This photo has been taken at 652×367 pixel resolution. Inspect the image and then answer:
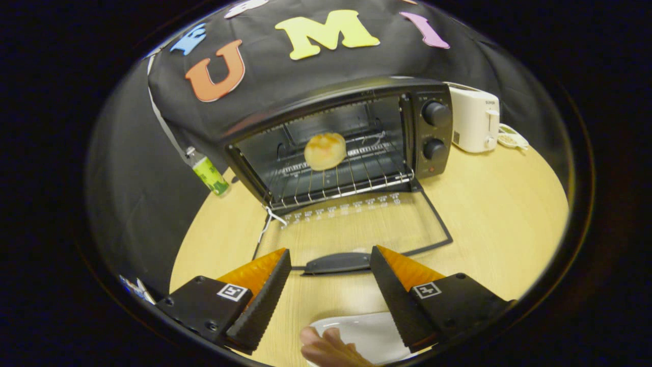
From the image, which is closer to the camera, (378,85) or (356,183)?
(378,85)

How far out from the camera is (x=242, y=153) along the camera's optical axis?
21.3 centimetres

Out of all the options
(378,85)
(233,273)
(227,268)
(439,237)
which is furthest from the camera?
(227,268)

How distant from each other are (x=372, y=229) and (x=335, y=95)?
0.208 metres

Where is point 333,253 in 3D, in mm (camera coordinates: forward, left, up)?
(210, -5, -106)

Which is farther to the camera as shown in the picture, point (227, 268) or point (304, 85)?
point (304, 85)

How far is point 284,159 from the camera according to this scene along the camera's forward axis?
1.189 feet

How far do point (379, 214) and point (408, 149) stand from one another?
0.399 ft

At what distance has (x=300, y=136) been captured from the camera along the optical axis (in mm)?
418

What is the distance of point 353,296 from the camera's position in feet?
0.502

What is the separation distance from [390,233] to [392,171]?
0.370 feet

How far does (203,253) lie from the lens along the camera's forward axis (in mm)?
264

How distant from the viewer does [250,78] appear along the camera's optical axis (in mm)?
423

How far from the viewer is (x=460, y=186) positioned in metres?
0.224

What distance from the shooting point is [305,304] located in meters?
0.156

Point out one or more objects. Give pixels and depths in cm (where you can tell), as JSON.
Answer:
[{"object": "white pop-up toaster", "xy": [476, 119]}, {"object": "light wooden table", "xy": [499, 218]}, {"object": "small dish", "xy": [512, 139]}, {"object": "black toaster oven", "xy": [433, 127], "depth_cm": 17.5}, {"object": "wire rack", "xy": [346, 180]}, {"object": "white plate", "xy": [364, 333]}]

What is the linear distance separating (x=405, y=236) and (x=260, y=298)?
0.645 feet

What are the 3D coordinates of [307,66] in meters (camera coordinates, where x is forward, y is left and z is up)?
(0.418, 0.080, 0.484)
